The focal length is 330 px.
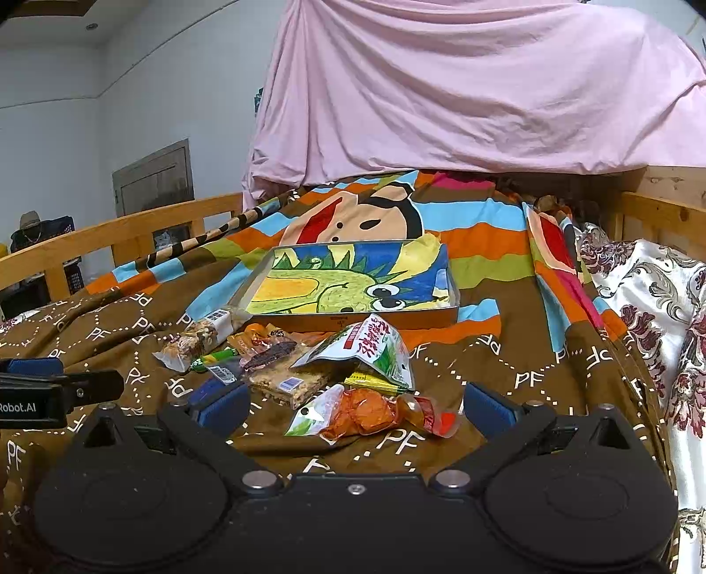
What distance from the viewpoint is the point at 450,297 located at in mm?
502

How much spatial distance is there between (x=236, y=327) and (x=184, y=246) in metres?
0.367

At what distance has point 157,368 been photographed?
34.9cm

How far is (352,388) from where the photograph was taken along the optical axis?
1.015 ft

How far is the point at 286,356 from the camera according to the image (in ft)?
1.253

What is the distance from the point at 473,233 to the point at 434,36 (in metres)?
0.619

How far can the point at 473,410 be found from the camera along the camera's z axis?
0.382 ft

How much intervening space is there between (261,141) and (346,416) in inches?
40.88

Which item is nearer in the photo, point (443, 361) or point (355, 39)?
point (443, 361)

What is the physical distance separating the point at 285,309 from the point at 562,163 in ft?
2.213

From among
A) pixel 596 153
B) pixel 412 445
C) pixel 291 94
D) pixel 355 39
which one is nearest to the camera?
pixel 412 445

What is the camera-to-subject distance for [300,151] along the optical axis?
3.330 ft

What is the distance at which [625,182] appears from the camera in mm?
538

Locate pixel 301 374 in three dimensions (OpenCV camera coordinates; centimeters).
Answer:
(-5.9, 7.4, 34.0)

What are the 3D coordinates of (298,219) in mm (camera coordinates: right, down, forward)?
(-136, -195, 732)

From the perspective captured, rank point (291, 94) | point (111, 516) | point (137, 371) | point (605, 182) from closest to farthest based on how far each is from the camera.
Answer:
point (111, 516)
point (137, 371)
point (605, 182)
point (291, 94)

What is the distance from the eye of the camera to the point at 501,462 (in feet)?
0.197

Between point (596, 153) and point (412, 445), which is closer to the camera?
point (412, 445)

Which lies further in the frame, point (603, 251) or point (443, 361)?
point (603, 251)

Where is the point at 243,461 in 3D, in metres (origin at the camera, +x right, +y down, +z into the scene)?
(-0.024, 0.033, 0.061)

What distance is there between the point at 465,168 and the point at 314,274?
0.459m

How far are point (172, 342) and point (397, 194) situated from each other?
0.587m

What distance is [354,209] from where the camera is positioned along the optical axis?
2.380 feet
